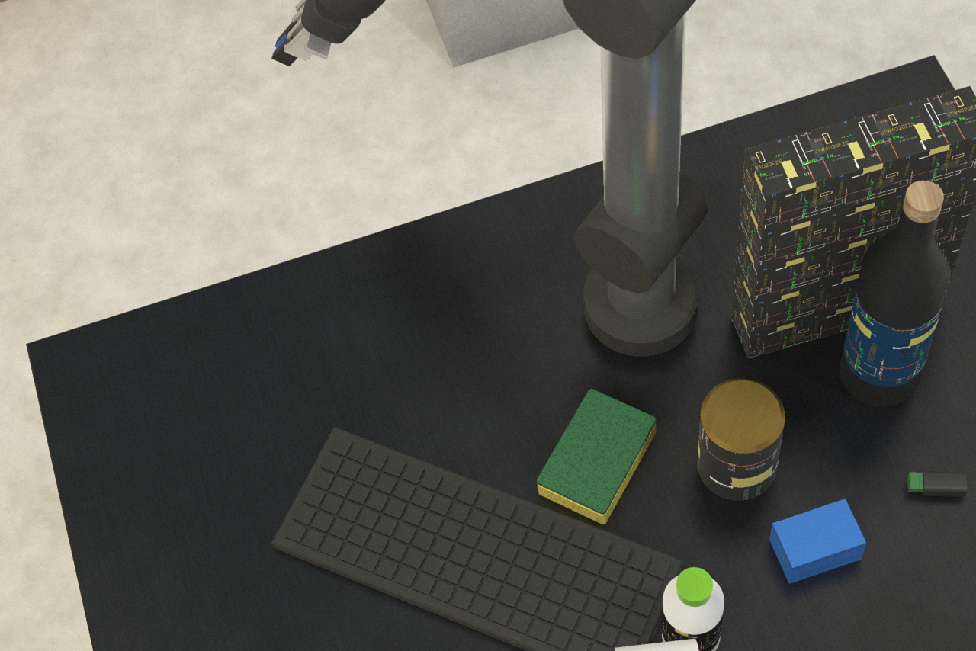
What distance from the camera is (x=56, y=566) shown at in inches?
100.04

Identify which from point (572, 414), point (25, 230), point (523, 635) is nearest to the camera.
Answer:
point (523, 635)

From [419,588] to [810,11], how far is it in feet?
5.59

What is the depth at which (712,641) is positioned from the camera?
1.49 meters

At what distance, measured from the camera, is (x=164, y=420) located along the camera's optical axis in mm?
1680

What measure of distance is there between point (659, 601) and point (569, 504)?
12.6cm

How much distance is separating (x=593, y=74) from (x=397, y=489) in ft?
4.77

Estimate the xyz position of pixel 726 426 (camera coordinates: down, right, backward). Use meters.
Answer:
(0.089, 0.209, -1.508)

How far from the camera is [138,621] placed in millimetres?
1578

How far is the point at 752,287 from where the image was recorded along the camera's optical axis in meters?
1.56

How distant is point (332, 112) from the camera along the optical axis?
2.92 metres

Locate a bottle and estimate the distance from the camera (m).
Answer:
[897,304], 1.466 m

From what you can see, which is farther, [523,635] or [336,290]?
[336,290]

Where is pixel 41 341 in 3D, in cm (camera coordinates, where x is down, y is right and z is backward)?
(1.6, -45.1, -173.6)

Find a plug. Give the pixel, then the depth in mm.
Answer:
(938,483), 1565 mm

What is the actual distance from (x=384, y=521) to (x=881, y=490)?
460 mm

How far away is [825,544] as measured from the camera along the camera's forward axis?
1.52 m

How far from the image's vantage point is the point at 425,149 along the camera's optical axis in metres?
2.86

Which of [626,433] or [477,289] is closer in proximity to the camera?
[626,433]
